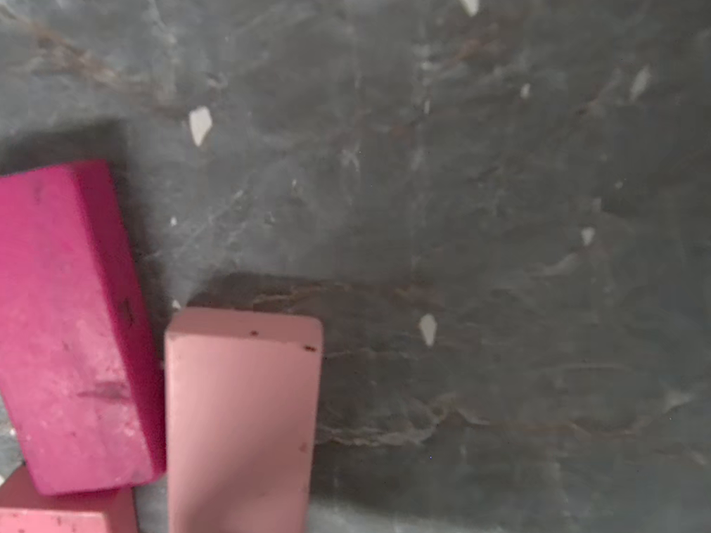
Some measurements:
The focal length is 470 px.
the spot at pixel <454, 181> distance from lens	10 centimetres
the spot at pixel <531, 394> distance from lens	11 centimetres
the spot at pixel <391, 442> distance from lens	11 centimetres
